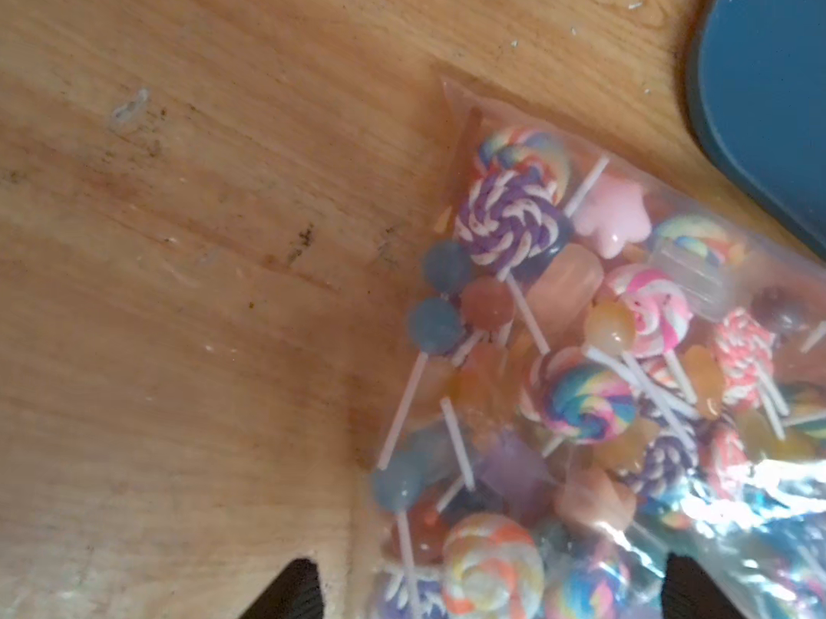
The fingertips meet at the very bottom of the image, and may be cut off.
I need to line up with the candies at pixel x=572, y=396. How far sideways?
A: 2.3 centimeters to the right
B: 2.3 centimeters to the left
A
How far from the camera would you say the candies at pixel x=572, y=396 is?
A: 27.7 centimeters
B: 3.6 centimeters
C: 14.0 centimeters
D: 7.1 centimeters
C
